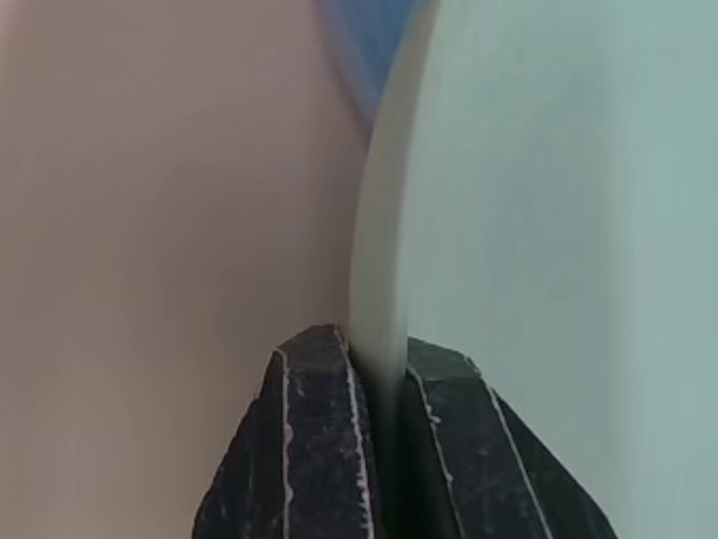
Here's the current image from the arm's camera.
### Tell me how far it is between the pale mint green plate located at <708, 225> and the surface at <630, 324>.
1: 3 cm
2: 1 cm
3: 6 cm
1

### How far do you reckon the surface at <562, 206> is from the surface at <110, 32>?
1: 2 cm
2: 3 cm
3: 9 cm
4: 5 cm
3

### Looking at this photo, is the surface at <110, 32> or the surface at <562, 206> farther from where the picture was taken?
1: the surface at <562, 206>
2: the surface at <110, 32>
2

